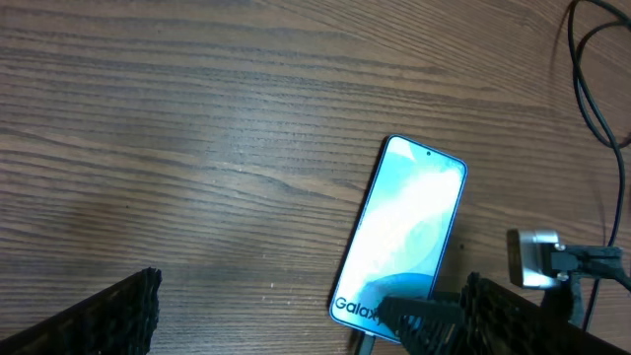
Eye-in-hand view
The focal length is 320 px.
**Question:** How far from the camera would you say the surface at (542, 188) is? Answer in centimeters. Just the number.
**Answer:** 35.7

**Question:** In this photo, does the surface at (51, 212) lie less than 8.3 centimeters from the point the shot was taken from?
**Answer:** no

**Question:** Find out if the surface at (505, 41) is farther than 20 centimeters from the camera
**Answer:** yes

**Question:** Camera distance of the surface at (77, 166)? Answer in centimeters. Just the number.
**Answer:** 19.1

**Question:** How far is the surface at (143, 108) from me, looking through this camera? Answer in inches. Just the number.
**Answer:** 8.1

